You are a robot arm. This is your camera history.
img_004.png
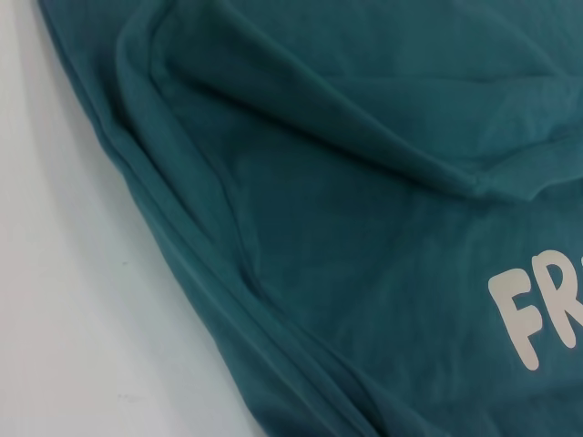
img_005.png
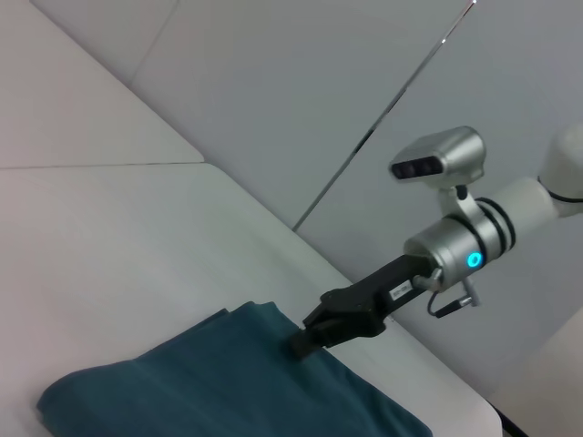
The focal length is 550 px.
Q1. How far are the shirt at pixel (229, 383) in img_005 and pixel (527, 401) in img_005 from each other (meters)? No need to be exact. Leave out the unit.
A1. 2.24

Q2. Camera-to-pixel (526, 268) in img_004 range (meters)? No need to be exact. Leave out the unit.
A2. 0.29

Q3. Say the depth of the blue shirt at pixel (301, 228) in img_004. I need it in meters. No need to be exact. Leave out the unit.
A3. 0.24

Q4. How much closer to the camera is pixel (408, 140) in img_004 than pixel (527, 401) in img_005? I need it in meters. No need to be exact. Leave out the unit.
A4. 2.03

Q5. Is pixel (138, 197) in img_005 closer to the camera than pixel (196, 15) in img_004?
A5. no

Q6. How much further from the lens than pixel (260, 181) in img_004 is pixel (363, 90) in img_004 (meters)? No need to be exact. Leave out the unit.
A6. 0.05

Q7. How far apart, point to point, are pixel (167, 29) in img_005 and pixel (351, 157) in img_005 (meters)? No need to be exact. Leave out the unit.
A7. 0.37

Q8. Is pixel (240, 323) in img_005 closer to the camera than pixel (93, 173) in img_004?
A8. no

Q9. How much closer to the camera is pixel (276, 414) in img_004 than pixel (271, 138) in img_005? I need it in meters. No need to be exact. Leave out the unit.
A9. 0.66

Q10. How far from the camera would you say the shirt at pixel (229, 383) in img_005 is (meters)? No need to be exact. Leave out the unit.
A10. 0.44

